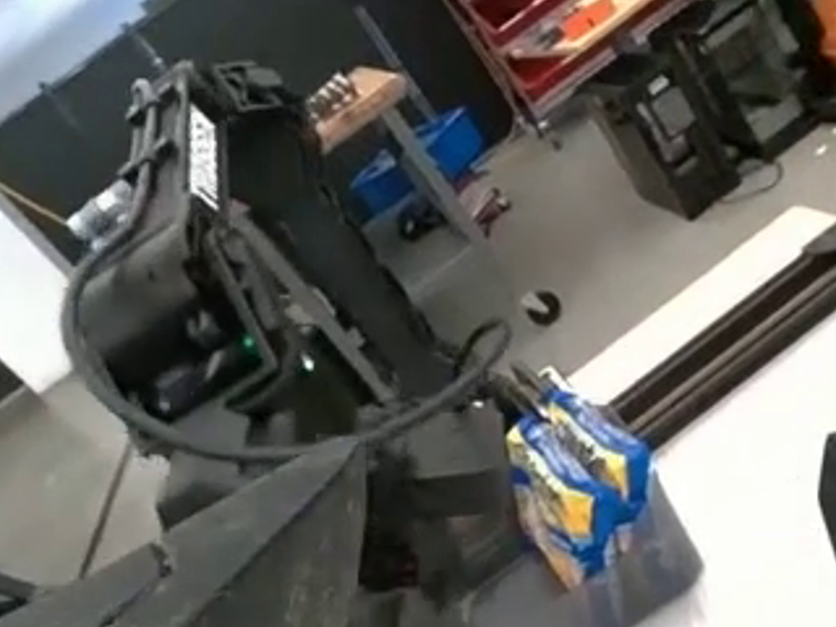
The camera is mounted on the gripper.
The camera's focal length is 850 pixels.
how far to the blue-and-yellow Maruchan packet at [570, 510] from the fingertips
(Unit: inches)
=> 16.2 inches
